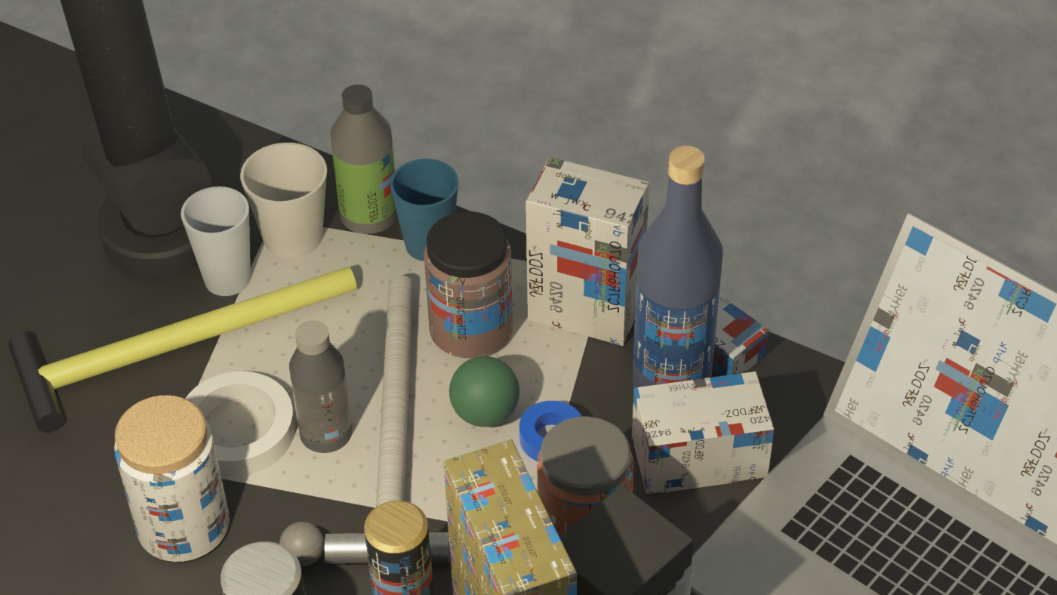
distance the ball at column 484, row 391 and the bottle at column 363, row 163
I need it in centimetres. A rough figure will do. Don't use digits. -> Twenty-nine centimetres.
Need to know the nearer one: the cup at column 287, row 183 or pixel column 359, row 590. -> Pixel column 359, row 590.
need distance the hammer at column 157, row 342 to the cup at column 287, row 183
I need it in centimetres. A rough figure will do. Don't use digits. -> Twenty-three centimetres.
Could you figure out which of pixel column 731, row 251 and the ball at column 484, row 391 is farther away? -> Pixel column 731, row 251.
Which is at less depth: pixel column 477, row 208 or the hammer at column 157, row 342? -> The hammer at column 157, row 342.
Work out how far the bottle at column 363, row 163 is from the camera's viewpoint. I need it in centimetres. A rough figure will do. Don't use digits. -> One hundred ninety-seven centimetres.
